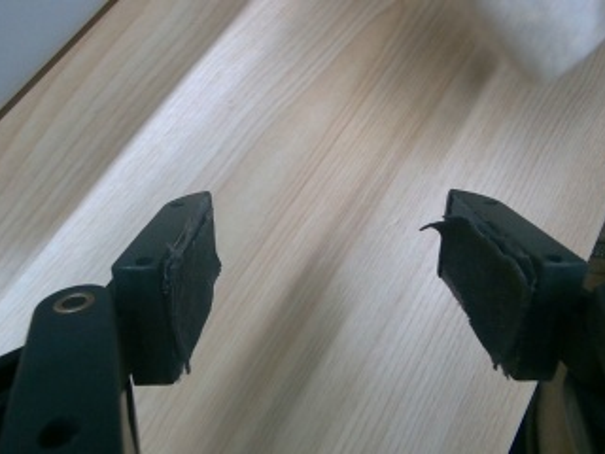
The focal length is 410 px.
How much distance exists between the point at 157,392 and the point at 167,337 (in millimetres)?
67

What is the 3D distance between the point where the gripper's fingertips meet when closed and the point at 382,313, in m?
0.060

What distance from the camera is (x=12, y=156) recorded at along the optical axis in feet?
0.488

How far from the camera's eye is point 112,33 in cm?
16.6

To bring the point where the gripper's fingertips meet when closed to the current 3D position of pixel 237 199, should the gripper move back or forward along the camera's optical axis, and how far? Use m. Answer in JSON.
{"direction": "forward", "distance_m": 0.046}

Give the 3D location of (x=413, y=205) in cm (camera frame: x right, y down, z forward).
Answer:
(4.3, -0.9, 16.1)

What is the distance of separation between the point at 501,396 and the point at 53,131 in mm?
191

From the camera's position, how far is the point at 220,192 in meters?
0.154

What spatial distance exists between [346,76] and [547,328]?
0.135 meters

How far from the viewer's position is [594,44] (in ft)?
0.419

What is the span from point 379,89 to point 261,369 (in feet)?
0.396

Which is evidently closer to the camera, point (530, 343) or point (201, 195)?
point (530, 343)

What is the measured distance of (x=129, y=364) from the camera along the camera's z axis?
0.078 metres

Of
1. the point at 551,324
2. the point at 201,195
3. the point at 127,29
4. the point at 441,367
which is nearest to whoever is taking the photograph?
the point at 551,324

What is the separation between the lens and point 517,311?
0.065m

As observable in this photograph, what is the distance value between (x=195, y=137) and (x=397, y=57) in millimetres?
94

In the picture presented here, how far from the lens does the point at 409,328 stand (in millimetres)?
148

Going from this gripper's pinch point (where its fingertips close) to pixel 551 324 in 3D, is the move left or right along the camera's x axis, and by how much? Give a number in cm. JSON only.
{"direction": "right", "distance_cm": 3.6}

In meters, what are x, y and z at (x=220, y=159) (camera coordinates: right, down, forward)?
(-0.031, -0.026, 0.157)

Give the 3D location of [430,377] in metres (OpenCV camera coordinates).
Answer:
(0.045, 0.053, 0.145)

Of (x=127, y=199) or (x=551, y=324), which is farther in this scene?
(x=127, y=199)

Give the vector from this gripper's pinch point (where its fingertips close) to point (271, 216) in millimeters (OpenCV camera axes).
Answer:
(-16, 1, 46)

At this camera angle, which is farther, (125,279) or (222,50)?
(222,50)

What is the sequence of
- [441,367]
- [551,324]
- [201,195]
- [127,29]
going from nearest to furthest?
1. [551,324]
2. [201,195]
3. [441,367]
4. [127,29]

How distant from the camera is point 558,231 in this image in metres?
0.164

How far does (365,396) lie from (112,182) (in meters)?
0.119

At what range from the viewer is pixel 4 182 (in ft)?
0.480
